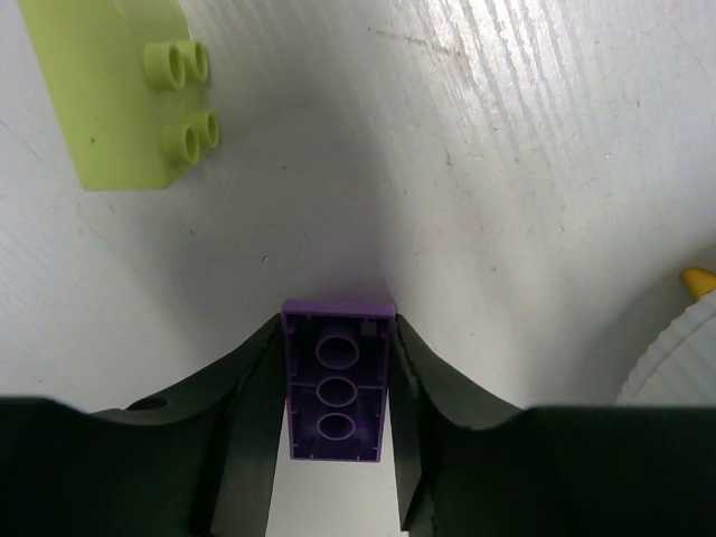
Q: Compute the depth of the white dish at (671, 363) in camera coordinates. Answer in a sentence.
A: Its depth is about 0.118 m.
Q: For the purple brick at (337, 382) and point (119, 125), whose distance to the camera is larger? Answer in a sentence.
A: The purple brick at (337, 382) is the farther one.
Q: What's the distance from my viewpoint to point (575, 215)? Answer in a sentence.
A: It's roughly 0.129 m from the lens.
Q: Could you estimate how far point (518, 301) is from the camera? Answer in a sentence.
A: Point (518, 301) sits about 0.145 m away.
